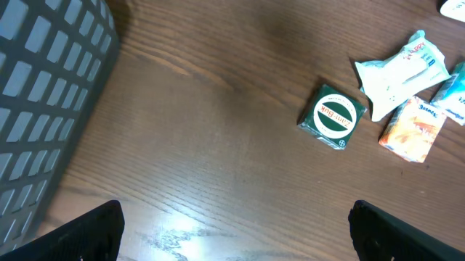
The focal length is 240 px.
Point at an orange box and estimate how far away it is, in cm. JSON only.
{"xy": [413, 129], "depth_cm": 29.7}
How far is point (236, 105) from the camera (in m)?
0.318
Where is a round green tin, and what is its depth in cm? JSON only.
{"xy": [333, 117], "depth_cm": 29.6}
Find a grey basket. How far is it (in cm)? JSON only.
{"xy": [43, 94], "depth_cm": 19.8}
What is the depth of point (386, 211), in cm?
31.7
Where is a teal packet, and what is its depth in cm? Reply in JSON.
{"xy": [398, 71], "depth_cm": 30.0}
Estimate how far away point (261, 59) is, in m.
0.325
